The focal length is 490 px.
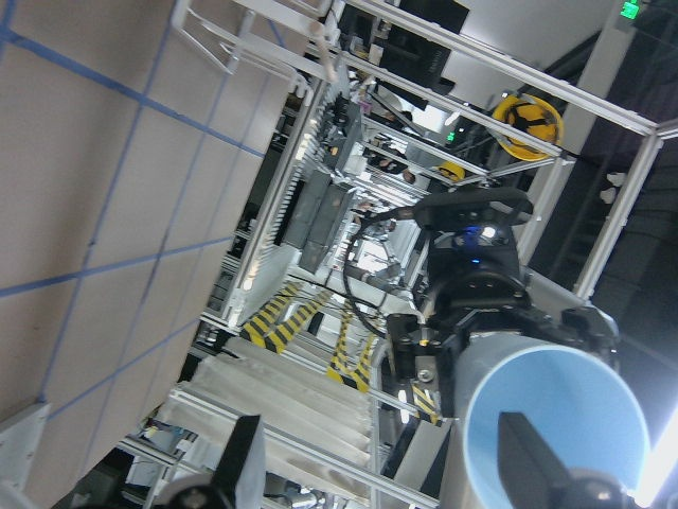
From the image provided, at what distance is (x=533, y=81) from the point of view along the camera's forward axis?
37.39 inches

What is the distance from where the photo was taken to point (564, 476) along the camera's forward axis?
0.11 meters

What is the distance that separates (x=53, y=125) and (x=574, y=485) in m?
0.43

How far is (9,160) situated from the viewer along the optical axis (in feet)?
1.19

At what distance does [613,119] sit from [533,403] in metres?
0.85

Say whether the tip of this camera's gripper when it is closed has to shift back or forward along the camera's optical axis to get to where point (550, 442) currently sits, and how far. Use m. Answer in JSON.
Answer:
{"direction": "forward", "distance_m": 0.119}

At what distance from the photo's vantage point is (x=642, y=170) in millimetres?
1023

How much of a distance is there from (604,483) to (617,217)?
1.09 metres

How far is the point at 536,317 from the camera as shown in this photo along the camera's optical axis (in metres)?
0.34

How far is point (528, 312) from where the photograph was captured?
355 mm

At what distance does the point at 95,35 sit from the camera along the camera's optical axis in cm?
38.9

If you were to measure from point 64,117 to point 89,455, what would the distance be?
62.1 centimetres

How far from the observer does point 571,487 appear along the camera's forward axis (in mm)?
109

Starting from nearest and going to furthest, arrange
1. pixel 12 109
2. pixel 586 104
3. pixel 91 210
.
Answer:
pixel 12 109, pixel 91 210, pixel 586 104

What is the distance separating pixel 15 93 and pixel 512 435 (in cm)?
38.5

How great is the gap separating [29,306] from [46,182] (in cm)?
13.2

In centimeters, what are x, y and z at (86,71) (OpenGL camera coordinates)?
(-20.9, 14.8, -39.7)

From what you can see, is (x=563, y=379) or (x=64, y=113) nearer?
(x=563, y=379)

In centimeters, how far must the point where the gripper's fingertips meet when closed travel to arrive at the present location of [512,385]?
14.6

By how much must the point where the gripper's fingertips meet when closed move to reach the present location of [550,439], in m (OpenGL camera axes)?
(0.107, -0.048, -0.120)

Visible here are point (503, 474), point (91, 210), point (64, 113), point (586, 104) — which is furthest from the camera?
point (586, 104)

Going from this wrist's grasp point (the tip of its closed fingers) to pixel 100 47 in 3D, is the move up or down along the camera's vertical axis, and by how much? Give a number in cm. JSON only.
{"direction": "up", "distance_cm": 22.7}

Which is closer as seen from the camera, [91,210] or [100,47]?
[100,47]

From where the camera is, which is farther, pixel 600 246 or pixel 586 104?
pixel 600 246

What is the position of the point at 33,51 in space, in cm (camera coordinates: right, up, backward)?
(-21.9, 14.3, -34.4)

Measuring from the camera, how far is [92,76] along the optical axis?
0.41 meters

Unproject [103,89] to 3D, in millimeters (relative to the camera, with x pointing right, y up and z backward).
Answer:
(-208, 142, -424)
